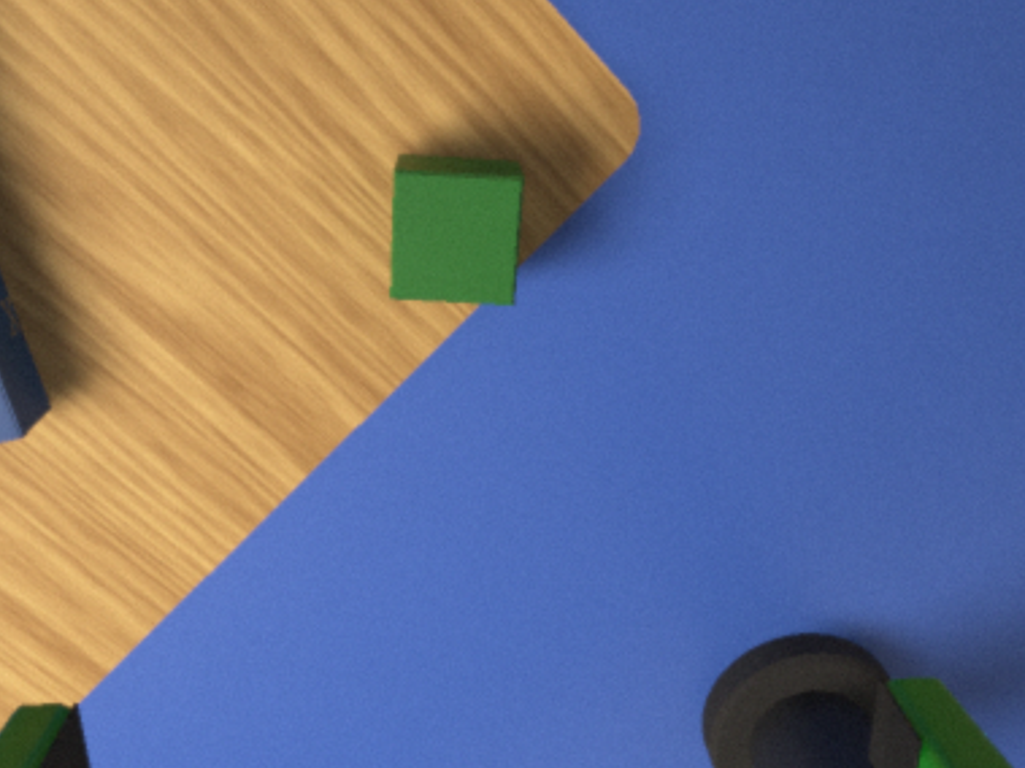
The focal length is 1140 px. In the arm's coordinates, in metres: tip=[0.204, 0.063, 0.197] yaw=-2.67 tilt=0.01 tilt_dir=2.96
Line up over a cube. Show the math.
Cube: pixel (455, 228)
Where the gripper would land: (462, 283)
Error right in the picture: about -0.002 m
Error up in the picture: about 0.019 m
Picture right, in the arm's axes = (cos(yaw), sin(yaw)) = (cos(-2.67), sin(-2.67)) = (-0.891, -0.454)
Picture up, in the arm's axes = (-sin(yaw), cos(yaw)) = (0.454, -0.891)
Move = error right * picture right + error up * picture up = -0.002 * (-0.891, -0.454) + 0.019 * (0.454, -0.891) = (0.010, -0.016) m
New position = tip + move = (0.204, 0.063) + (0.010, -0.016) = (0.214, 0.047) m
Length of the move = sqrt(0.010^2 + (-0.016)^2) = 0.019 m
Lined up already (within 0.02 m)? 0.019 < 0.02, so yes
